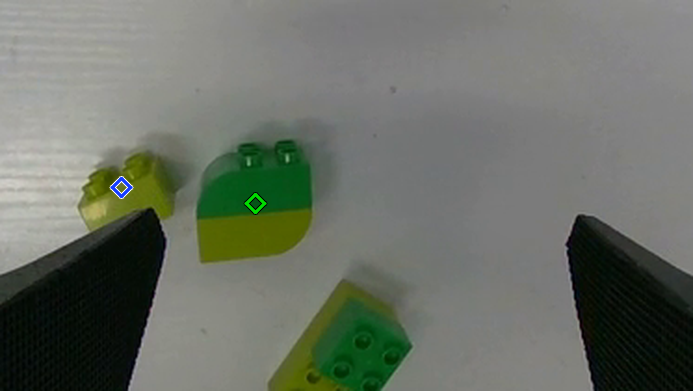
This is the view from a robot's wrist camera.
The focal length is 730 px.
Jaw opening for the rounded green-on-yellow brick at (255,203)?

Looks like 4.6cm.

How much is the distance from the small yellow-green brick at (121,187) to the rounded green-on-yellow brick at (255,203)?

5.3cm or so.

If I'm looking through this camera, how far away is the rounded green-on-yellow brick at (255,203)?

I'd estimate 29.9cm.

